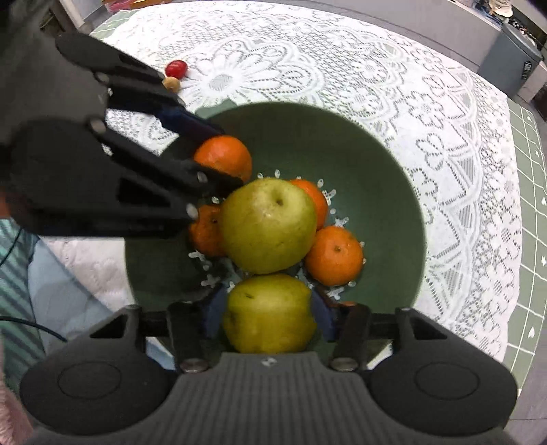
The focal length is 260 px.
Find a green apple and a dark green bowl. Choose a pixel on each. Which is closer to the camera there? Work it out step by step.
Green apple: at (268, 220), depth: about 15.1 cm
Dark green bowl: at (314, 144), depth: about 19.8 cm
Comparison: 15.1 < 19.8
Closer to the camera: green apple
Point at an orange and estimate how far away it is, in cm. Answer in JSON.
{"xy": [225, 153], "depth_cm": 16.8}
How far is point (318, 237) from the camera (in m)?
0.20
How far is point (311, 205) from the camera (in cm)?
16.3
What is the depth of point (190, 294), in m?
0.20
